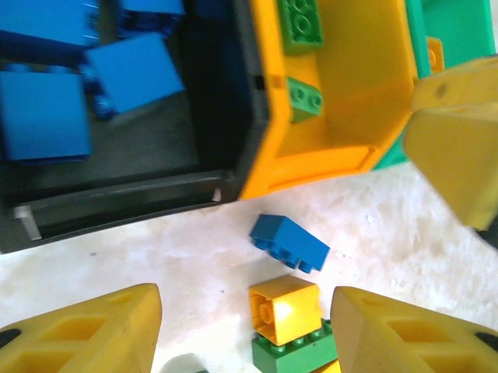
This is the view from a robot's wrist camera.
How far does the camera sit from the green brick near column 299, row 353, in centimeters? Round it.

About 21 cm from the camera.

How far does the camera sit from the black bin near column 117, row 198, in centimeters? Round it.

About 14 cm from the camera.

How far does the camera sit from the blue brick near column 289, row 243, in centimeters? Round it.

About 21 cm from the camera.

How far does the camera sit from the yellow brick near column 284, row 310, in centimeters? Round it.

About 20 cm from the camera.

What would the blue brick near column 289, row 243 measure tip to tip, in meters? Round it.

That's around 0.06 m.

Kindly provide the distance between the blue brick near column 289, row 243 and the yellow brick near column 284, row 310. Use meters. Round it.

About 0.04 m, straight-line.

